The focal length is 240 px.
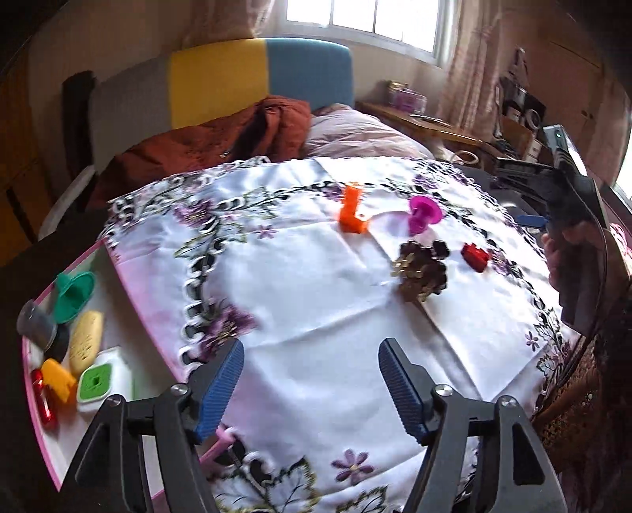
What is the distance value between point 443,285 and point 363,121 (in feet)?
2.095

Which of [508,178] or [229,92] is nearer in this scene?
[508,178]

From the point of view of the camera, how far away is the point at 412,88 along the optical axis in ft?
3.606

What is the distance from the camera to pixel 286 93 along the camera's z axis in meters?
0.743

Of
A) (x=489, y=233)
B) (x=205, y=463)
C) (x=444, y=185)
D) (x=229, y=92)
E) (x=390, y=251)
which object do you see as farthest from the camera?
(x=229, y=92)

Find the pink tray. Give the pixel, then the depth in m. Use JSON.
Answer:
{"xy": [146, 309], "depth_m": 0.207}

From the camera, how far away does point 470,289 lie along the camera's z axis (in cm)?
25.5

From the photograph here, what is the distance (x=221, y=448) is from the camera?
0.117 meters

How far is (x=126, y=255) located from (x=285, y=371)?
0.842 feet

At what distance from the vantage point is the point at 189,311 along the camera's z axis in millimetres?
216

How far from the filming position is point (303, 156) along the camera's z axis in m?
0.618

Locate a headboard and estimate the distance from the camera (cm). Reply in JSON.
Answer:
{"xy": [260, 75], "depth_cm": 66.3}

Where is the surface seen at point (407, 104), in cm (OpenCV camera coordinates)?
(54.6, -96.5, 103.6)

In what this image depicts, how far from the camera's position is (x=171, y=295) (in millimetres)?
223

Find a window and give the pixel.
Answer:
(371,19)

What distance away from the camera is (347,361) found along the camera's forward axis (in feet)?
0.623

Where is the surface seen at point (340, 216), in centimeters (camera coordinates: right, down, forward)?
(4.0, -8.0, 31.8)

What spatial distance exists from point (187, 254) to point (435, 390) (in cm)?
28.3

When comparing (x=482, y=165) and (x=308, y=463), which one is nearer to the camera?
(x=308, y=463)

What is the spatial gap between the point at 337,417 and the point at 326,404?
0.013 meters

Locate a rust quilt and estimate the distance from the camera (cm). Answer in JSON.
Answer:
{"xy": [221, 138], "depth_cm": 57.2}
